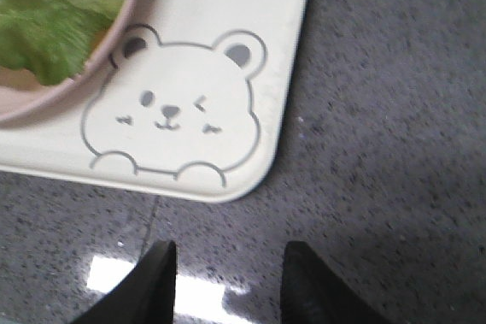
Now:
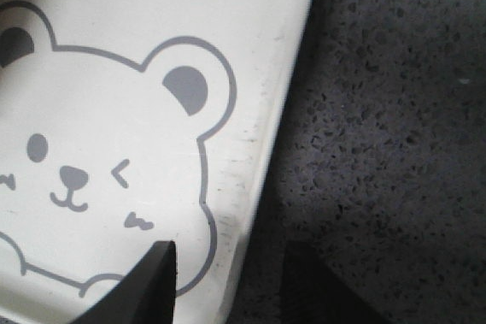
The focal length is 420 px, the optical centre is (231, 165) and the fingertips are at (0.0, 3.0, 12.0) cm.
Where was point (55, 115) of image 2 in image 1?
[159, 80]
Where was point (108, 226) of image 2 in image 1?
[193, 135]
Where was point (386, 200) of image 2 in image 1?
[353, 95]
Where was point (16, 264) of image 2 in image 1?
[131, 169]
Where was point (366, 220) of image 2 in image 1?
[344, 108]
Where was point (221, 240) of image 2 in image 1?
[263, 129]
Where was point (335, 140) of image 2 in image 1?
[323, 71]
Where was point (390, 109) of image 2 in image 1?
[351, 52]
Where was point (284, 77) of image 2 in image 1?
[294, 42]
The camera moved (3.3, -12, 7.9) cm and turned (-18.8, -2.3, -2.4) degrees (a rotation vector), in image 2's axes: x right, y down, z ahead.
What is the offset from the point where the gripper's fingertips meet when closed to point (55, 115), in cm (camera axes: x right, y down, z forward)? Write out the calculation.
Match in image 1: (159, 80)
Lens distortion: small
Corrected for the turn = (159, 80) rotated by (18.8, 2.3, 2.4) degrees = (175, -82)
Shift in y = -82 - 115 = -197 px
Pixels from centre = -82 - 165 = -247 px
Depth = (focal length * move down - pixels from centre * move ahead) / shift = (420 * (-12) - (-247) * 7.9) / (-197) = (-5040 - (-1951.3)) / (-197) = -3088.7 / (-197) = 15.7 cm
Right of the camera = (x - centre x) * depth / focal length = (55 - 231) * 15.7 / 420 = -6.6 cm
Down from the camera = (y - centre y) * depth / focal length = (115 - 165) * 15.7 / 420 = -1.9 cm
Offset = (right, down, depth) - fingertips = (-6.6, -1.9, 15.7) - (0.0, 3.0, 12.0) = (-6.6, -4.9, 3.7) cm
Between the fingers? no
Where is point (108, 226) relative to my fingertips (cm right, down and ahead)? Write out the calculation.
Match in image 1: (193, 135)
Lens distortion: small
Corrected for the turn = (193, 135) rotated by (18.8, 2.3, 2.4) degrees = (212, -13)
Shift in y = -13 - 226 = -239 px
Pixels from centre = -13 - 165 = -178 px
Depth = (focal length * move down - pixels from centre * move ahead) / shift = (420 * (-12) - (-178) * 7.9) / (-239) = (-5040 - (-1406.2)) / (-239) = -3633.8 / (-239) = 15.2 cm
Right of the camera = (x - centre x) * depth / focal length = (108 - 231) * 15.2 / 420 = -4.5 cm
Down from the camera = (y - centre y) * depth / focal length = (226 - 165) * 15.2 / 420 = 2.2 cm
Offset = (right, down, depth) - fingertips = (-4.5, 2.2, 15.2) - (0.0, 3.0, 12.0) = (-4.5, -0.8, 3.2) cm
Between the fingers? no
